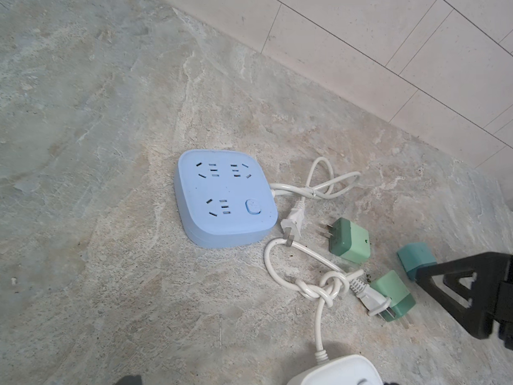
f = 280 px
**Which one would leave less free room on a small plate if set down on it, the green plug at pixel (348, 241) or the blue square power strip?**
The blue square power strip

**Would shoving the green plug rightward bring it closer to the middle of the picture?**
No

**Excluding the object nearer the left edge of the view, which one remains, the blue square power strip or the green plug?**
The green plug

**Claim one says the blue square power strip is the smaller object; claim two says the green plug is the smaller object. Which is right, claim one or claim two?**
Claim two

